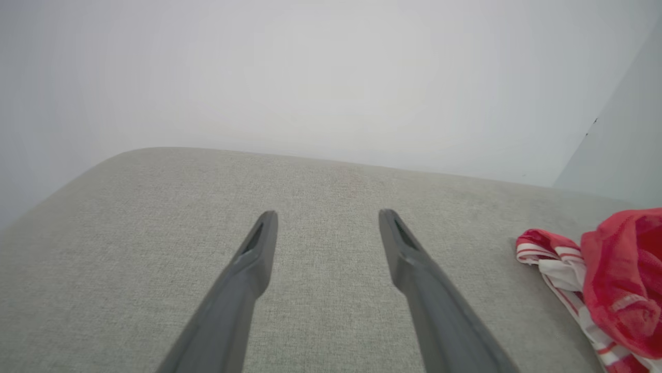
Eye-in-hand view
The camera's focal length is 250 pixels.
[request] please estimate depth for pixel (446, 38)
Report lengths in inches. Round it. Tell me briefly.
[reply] Relative to the camera, pixel (446, 38) sits at a depth of 19 in.
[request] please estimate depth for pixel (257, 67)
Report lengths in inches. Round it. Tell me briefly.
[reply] Relative to the camera, pixel (257, 67) sits at a depth of 19 in.
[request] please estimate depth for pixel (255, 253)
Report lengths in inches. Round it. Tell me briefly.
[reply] Relative to the camera, pixel (255, 253) sits at a depth of 3 in.
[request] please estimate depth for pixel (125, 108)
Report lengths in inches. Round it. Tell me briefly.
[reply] Relative to the camera, pixel (125, 108) sits at a depth of 19 in.
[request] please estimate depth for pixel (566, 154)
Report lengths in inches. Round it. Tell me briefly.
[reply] Relative to the camera, pixel (566, 154) sits at a depth of 25 in.
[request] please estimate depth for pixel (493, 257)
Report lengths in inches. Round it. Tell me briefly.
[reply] Relative to the camera, pixel (493, 257) sits at a depth of 10 in.
